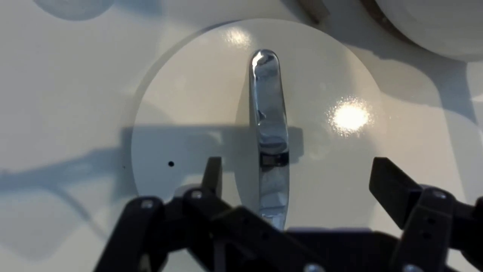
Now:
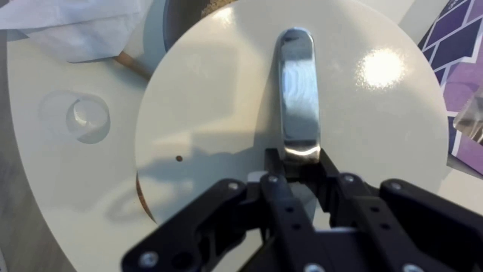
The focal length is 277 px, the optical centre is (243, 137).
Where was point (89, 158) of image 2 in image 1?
[61, 50]
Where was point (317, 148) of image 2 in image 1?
moved
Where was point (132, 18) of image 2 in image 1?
out of view
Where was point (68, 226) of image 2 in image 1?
out of view
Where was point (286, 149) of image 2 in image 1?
moved
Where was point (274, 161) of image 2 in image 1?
on the gripper
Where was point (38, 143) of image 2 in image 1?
out of view
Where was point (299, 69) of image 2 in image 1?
out of view
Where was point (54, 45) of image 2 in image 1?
out of view
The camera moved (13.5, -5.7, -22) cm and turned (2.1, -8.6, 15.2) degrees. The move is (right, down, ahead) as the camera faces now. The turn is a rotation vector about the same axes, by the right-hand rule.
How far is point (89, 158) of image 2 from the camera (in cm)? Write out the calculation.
Match in image 1: (61, 50)
Lens distortion: small
With the camera's turn undone = (61, 50) rotated by (-2.1, 8.6, -15.2) degrees = (103, 108)
Disparity in y = 108 - 158 = -50 px
Pixels from centre = 108 - 137 = -29 px
Depth = (focal length * move down - pixels from centre * move ahead) / disparity = (277 * (-5.7) - (-29) * (-22)) / (-50) = (-1578.9 - 638) / (-50) = -2216.9 / (-50) = 44.3 cm
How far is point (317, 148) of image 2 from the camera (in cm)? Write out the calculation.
Match in image 1: it moved, so can't triangulate
Estimated depth ~ 15.5 cm
